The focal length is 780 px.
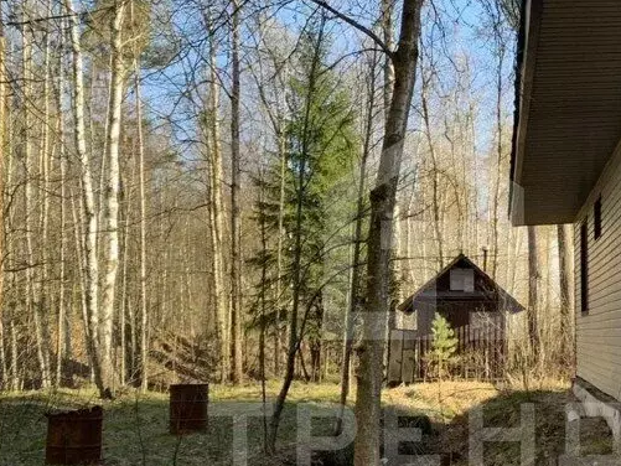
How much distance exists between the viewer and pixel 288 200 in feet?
62.7

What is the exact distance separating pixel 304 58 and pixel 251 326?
1533 centimetres

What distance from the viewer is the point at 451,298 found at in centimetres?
2162

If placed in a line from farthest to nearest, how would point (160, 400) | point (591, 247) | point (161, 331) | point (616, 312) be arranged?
point (161, 331) > point (160, 400) > point (591, 247) > point (616, 312)

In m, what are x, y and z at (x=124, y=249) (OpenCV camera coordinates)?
(-5.03, 0.53, 22.49)

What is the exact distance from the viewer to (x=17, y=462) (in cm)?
966

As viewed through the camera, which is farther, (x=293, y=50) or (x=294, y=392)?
(x=294, y=392)

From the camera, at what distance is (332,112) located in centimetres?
1108

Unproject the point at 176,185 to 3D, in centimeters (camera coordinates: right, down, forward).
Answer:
(-479, -167, 2993)

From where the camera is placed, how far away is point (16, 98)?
500 centimetres

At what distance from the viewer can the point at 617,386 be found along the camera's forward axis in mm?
9042

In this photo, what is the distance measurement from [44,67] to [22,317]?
520 cm

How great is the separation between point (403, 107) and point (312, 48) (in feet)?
5.00

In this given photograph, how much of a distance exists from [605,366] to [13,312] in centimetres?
760

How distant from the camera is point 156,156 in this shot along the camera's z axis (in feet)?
88.0

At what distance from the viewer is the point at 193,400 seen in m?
11.9

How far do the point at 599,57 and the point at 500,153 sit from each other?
69.5 ft

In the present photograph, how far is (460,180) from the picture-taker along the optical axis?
3305cm

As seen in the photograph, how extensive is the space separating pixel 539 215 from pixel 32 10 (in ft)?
35.3

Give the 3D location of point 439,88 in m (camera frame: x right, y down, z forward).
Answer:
(1.14, -1.25, 6.88)

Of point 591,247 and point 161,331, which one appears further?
point 161,331

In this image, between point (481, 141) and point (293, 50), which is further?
point (481, 141)

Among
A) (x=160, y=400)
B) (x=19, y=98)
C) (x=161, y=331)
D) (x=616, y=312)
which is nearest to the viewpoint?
(x=19, y=98)
